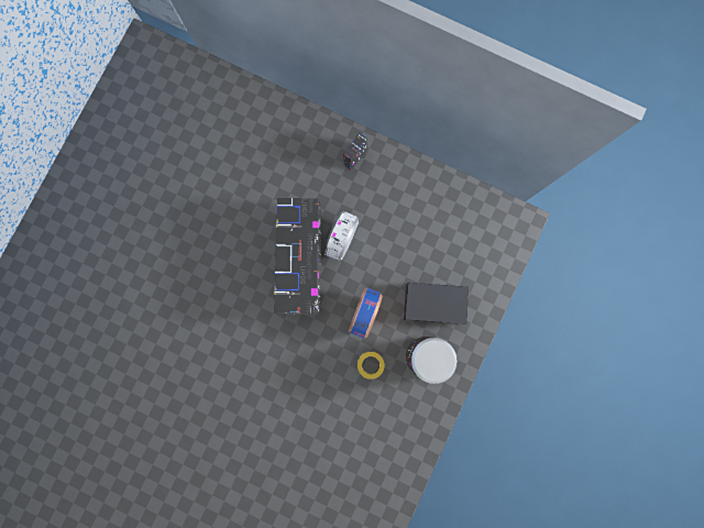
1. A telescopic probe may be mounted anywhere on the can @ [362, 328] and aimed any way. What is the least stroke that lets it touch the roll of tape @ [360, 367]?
About 2.9 cm
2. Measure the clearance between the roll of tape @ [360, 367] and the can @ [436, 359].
About 4.1 cm
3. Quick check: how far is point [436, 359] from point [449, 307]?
About 11.7 cm
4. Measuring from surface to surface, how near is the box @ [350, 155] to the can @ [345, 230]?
About 8.9 cm
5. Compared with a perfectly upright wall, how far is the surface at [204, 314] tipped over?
About 90°
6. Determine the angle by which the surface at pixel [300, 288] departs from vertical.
About 90°
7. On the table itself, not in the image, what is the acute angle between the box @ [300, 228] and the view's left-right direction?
About 89°
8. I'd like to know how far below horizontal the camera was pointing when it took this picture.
About 84°
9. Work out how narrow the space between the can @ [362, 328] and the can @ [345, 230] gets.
About 6.6 cm
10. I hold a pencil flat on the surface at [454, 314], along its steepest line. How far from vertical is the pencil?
About 90°
